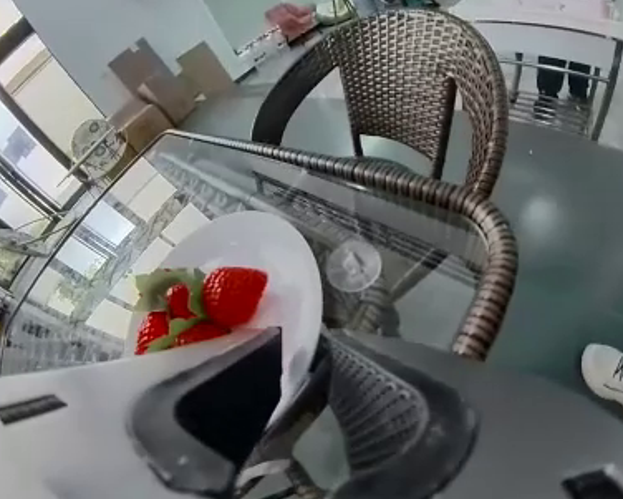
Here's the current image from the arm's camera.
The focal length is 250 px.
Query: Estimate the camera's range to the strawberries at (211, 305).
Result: Its depth is about 6.0 in.
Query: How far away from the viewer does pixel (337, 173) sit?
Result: 7.0 in.
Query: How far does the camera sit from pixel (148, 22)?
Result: 85.5 in from the camera.
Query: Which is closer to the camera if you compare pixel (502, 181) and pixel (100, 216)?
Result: That's pixel (100, 216).
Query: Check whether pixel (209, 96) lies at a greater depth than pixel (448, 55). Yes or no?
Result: Yes
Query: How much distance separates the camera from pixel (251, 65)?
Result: The camera is 133.4 in from pixel (251, 65).
